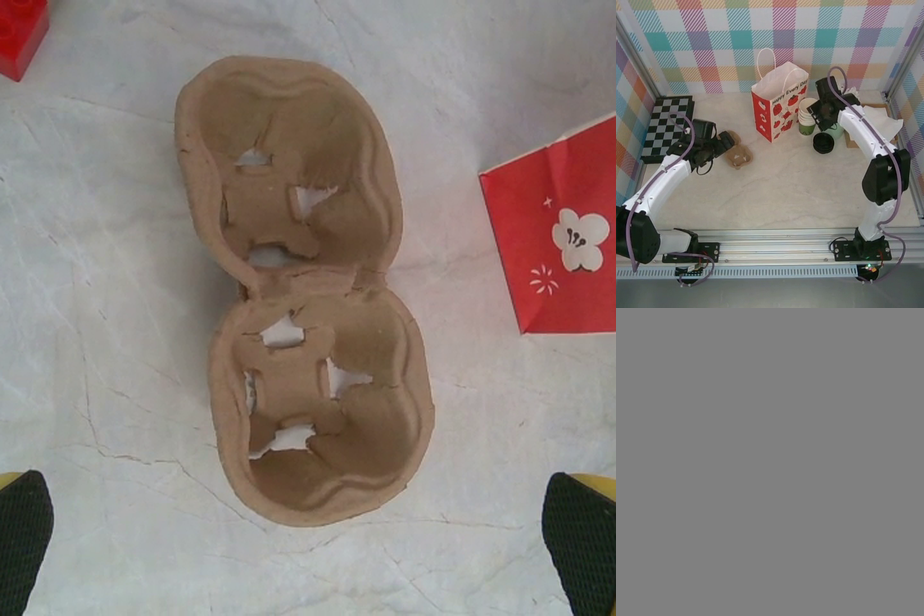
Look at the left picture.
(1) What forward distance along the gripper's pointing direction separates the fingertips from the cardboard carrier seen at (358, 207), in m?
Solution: 0.172 m more.
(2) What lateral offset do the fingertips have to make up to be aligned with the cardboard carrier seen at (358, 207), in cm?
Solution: About 3.1 cm right, I think.
